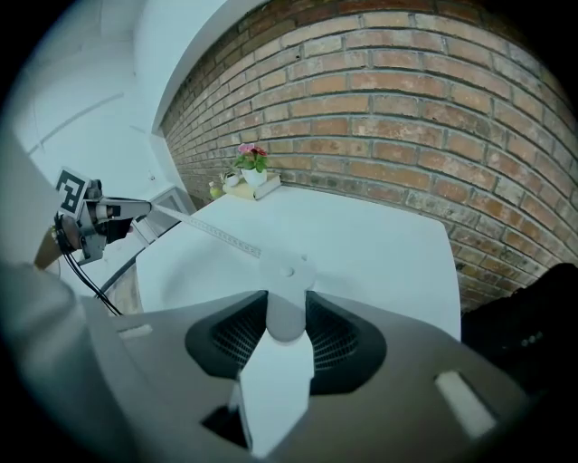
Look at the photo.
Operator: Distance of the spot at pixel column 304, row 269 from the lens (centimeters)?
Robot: 11.5 cm.
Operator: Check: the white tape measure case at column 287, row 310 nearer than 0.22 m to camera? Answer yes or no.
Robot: Yes.
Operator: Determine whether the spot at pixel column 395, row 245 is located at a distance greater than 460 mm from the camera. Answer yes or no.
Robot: No.
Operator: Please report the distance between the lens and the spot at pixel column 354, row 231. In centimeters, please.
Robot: 30.1 cm.
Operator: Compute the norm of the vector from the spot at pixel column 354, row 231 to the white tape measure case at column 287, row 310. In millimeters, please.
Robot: 260 mm.
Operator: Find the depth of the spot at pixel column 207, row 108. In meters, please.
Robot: 0.507 m.
